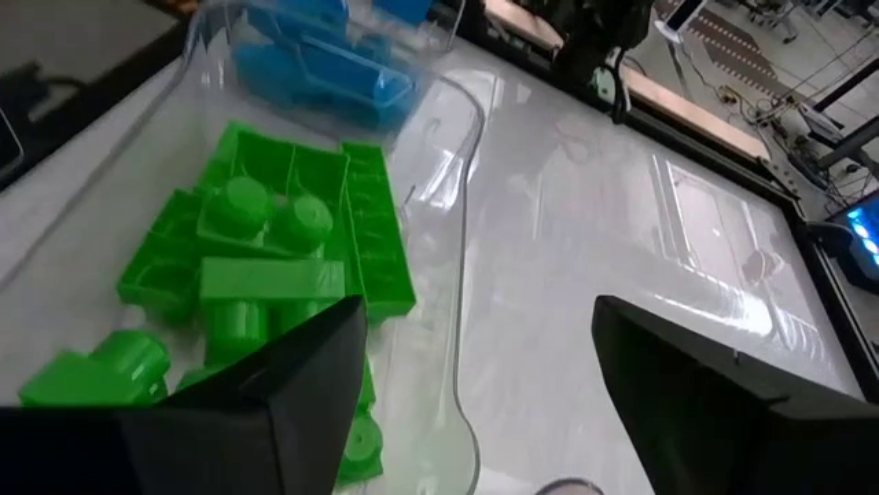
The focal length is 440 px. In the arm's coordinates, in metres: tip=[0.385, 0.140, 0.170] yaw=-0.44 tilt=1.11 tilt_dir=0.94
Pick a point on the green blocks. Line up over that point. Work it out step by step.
Green blocks: at (275, 267)
Spot straight below the gripper: (367, 459)
Error right in the image ~ -0.058 m
Error up in the image ~ 0.069 m
Image right, in the arm's axes = (cos(yaw), sin(yaw)) = (cos(-0.44), sin(-0.44)) = (0.905, -0.426)
Image up, in the arm's axes = (-sin(yaw), cos(yaw)) = (0.426, 0.905)
Move = error right * image right + error up * image up = -0.058 * (0.905, -0.426) + 0.069 * (0.426, 0.905) = (-0.023, 0.087) m
Target = tip + move = (0.385, 0.140) + (-0.023, 0.087) = (0.362, 0.227) m
Distance to move = sqrt((-0.023)**2 + 0.087**2) = 0.090 m
Lined up before moving (within 0.02 m)? 0.090 >= 0.02, so no
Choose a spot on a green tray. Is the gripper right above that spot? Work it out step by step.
Green tray: at (371, 227)
Spot straight below the gripper: (367, 459)
Error right in the image ~ -0.013 m
Error up in the image ~ 0.126 m
Image right, in the arm's axes = (cos(yaw), sin(yaw)) = (cos(-0.44), sin(-0.44)) = (0.905, -0.426)
Image up, in the arm's axes = (-sin(yaw), cos(yaw)) = (0.426, 0.905)
Move = error right * image right + error up * image up = -0.013 * (0.905, -0.426) + 0.126 * (0.426, 0.905) = (0.042, 0.120) m
Target = tip + move = (0.385, 0.140) + (0.042, 0.120) = (0.427, 0.260) m
Distance to move = sqrt(0.042**2 + 0.120**2) = 0.127 m
Lined up (within 0.02 m)? 0.127 >= 0.02, so no
